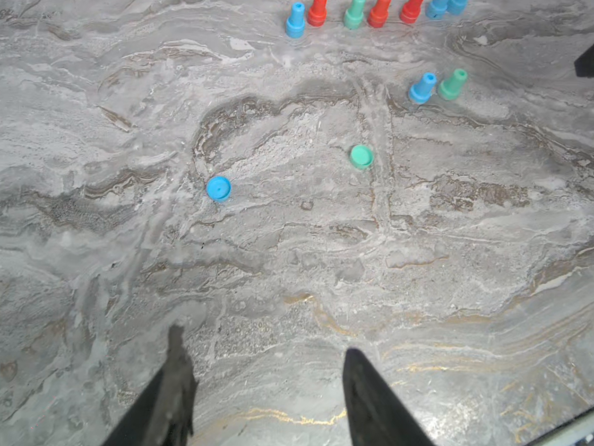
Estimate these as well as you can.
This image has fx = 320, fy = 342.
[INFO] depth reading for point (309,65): 41.2 centimetres
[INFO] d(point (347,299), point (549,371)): 19.3 centimetres
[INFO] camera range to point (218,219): 32.8 centimetres
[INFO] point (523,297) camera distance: 35.2 centimetres
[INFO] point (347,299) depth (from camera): 32.3 centimetres
